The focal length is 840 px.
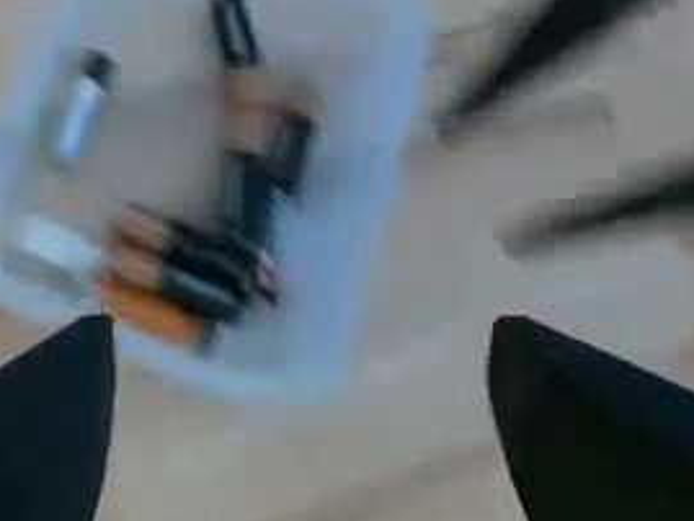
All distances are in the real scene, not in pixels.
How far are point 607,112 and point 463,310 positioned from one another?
5.21 inches

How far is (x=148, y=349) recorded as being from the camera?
274 millimetres

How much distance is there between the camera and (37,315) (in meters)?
0.258

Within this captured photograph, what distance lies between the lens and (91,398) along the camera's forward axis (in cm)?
9.4

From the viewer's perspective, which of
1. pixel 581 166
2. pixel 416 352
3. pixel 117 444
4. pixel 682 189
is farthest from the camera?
pixel 581 166

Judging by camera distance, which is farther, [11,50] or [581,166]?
[581,166]

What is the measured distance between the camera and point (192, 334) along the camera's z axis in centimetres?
28.2

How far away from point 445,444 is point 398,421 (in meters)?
0.021

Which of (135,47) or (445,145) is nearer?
(135,47)

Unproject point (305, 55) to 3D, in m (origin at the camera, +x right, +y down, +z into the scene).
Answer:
(-0.017, -0.082, 0.332)

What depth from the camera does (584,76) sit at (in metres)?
0.403

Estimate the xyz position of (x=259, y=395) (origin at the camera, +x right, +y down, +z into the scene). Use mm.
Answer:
(-31, 46, 288)

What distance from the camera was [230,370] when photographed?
286 millimetres

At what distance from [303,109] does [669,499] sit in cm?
26.2

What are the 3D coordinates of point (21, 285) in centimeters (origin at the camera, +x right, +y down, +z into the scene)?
(-10.5, 0.8, 25.7)

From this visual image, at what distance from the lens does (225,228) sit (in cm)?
29.3

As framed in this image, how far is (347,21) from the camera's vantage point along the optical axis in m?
0.345

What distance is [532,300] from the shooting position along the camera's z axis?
35.5 centimetres

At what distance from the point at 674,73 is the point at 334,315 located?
0.233 metres

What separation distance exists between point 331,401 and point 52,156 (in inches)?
5.11

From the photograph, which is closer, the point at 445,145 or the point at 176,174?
the point at 176,174

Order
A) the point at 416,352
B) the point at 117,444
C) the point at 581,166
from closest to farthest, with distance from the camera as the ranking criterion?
the point at 117,444 < the point at 416,352 < the point at 581,166

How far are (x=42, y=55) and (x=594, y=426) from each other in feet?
0.808
